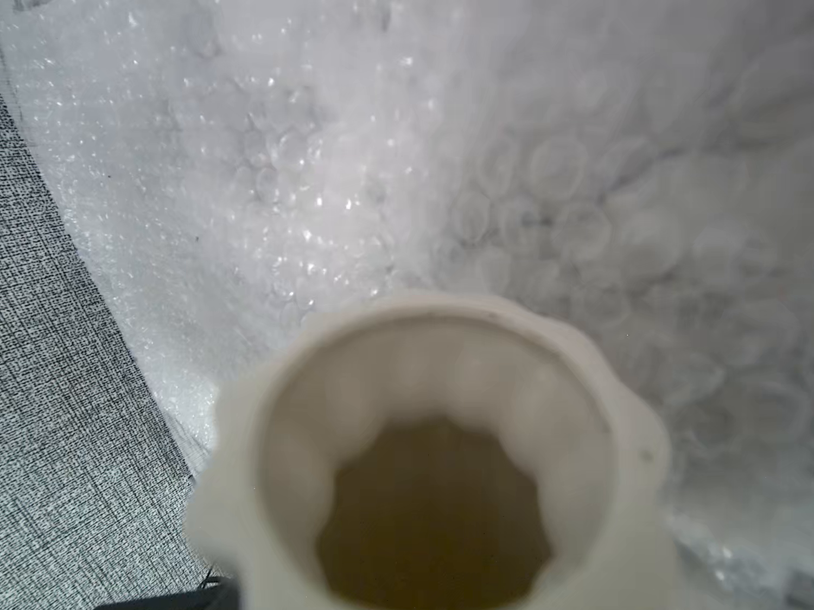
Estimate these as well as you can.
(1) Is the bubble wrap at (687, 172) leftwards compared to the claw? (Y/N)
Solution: N
